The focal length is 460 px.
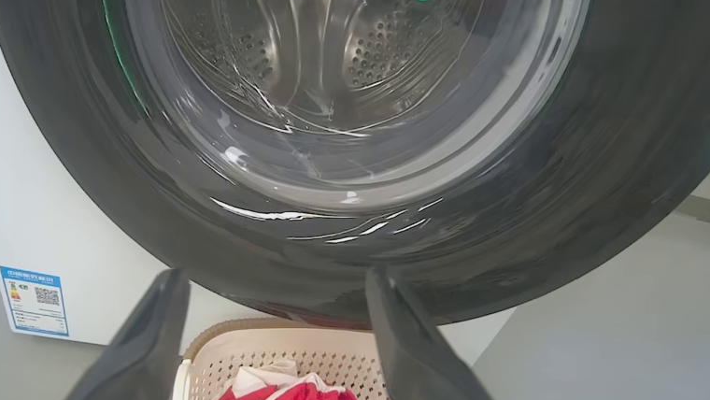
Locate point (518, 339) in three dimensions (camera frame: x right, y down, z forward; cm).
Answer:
(25.1, 21.8, 76.5)

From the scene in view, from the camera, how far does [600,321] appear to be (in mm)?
876

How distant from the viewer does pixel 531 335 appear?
2.554 ft

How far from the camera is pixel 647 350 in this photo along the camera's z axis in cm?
85.0

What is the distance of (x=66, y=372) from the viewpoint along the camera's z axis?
1.475 feet

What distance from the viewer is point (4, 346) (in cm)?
44.4

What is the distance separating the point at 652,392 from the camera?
768 millimetres

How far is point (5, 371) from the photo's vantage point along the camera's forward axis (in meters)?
0.42

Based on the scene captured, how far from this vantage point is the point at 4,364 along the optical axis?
429 mm

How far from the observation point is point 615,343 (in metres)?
0.83
